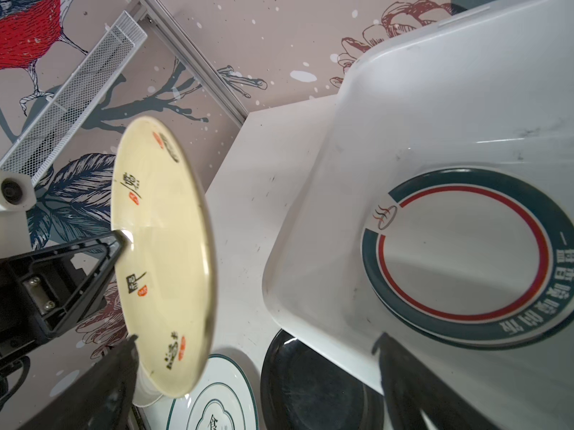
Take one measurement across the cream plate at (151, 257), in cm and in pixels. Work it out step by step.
Physical size ≈ 13.8 cm
Edge pixels: (150, 118), (178, 396)
Apparent size = √((178 − 150)² + (396 − 118)²) = 279 px
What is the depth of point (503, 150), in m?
0.280
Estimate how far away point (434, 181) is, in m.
0.299
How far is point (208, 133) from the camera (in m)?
0.741
